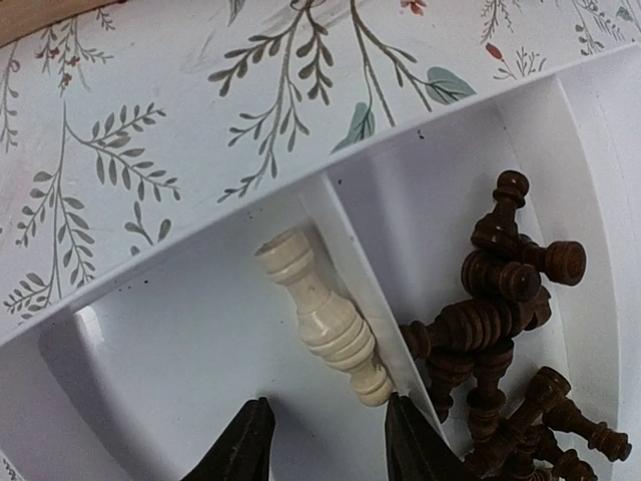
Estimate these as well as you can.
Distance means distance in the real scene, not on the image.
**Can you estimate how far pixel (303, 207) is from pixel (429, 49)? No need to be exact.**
Around 7 centimeters

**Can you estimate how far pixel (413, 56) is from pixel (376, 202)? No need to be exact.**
Around 5 centimeters

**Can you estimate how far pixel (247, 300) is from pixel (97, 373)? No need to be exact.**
Around 5 centimeters

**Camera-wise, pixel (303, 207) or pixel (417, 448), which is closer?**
Pixel (417, 448)

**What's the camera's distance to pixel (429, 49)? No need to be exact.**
Around 10 centimeters

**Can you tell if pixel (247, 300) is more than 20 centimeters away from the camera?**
No

